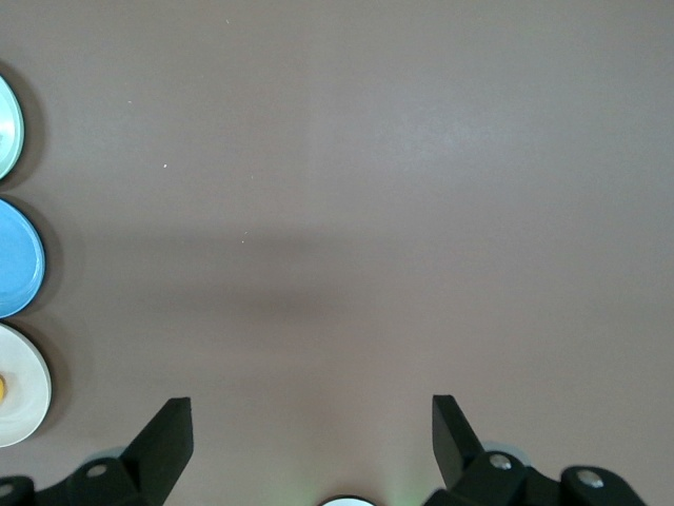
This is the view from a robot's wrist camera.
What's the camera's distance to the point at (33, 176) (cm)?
61.9 cm
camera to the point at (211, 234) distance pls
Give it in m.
0.620 m
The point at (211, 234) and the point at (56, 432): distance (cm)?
46.3 cm
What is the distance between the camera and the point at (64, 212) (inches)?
24.7 in
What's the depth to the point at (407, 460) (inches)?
26.5 in
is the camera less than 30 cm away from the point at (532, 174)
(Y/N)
N
